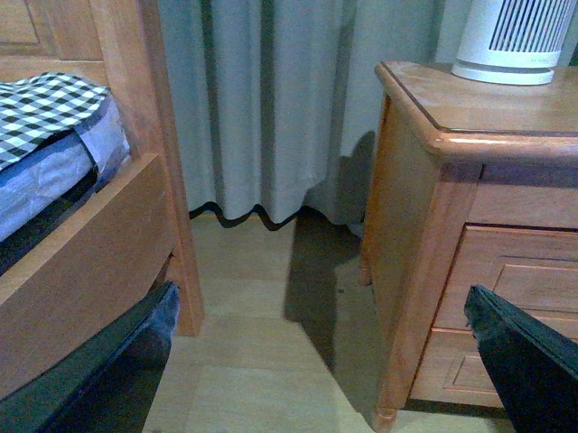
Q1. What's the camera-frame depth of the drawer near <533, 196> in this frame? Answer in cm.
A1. around 33.3 centimetres

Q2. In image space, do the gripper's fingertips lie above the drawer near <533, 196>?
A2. no

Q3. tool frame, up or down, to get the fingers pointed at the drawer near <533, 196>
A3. down

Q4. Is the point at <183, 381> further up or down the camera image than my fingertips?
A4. down

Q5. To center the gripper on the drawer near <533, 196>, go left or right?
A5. right

